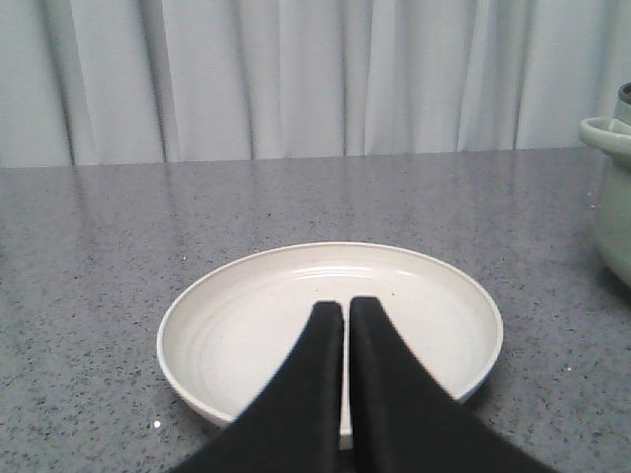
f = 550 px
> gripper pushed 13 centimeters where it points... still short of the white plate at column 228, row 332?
yes
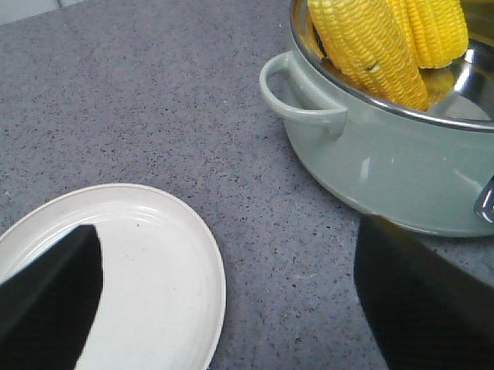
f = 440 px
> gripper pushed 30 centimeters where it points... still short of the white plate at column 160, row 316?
no
